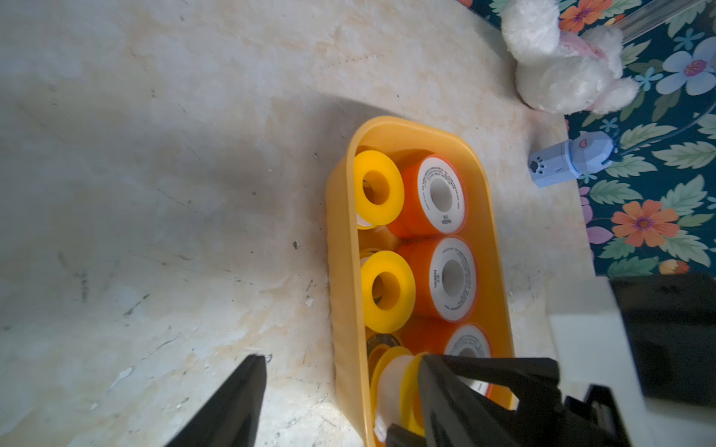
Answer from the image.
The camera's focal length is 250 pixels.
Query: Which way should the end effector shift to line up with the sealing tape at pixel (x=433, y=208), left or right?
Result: right
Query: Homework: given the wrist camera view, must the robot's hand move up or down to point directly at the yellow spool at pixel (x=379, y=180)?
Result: up
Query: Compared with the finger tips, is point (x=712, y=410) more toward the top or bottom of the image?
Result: bottom
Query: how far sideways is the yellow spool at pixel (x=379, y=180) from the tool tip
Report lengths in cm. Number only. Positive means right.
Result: 2.6
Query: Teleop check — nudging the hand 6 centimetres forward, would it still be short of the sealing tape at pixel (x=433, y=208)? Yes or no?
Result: yes
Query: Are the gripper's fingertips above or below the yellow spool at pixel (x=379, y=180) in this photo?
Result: below
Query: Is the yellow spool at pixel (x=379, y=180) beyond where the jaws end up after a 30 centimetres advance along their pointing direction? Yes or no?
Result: no
